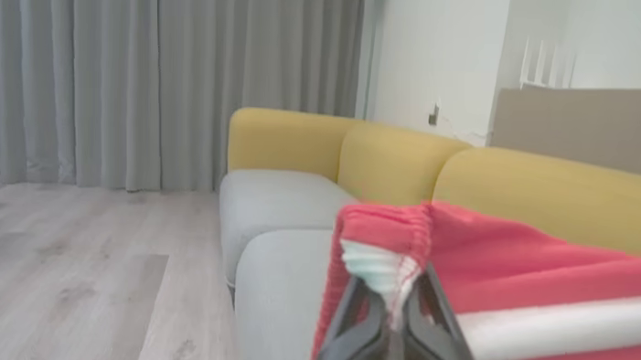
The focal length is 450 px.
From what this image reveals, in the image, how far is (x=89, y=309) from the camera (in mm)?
1527

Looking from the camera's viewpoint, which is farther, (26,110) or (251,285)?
(26,110)

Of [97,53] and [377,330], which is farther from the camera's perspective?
[97,53]

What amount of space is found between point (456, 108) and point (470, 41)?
282mm

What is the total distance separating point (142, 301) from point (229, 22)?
2.25 m

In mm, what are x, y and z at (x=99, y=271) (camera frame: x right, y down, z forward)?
(-853, 364, 1851)

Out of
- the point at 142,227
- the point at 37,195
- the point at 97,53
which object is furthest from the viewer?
the point at 97,53

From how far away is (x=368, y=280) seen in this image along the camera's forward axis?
0.280 ft

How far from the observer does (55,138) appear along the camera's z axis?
319.3 cm

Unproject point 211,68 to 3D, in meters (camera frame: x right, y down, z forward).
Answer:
(-0.725, -0.755, 3.318)

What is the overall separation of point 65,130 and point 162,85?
26.56 inches

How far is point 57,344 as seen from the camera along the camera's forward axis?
1318 millimetres

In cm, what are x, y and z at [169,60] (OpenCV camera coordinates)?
(-98.1, -77.9, 325.5)

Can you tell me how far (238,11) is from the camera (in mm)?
3307

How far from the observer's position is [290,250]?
3.902 feet

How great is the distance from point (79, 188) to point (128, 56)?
36.11 inches

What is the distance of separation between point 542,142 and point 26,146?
3127mm

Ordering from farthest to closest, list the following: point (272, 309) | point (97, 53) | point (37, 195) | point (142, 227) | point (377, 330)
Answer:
point (97, 53)
point (37, 195)
point (142, 227)
point (272, 309)
point (377, 330)

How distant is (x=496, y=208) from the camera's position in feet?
3.63

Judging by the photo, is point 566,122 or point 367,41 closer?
point 566,122

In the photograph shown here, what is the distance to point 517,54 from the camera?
5.513 ft

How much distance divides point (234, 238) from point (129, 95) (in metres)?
2.02

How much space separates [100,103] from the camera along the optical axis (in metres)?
3.20
